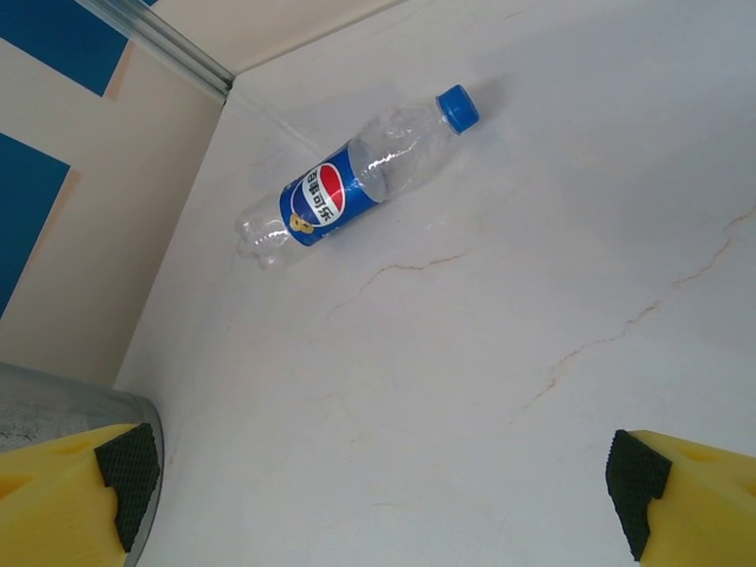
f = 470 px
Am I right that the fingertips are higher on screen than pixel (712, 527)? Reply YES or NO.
YES
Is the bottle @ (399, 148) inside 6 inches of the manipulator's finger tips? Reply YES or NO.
NO
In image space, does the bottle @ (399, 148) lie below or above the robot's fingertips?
above
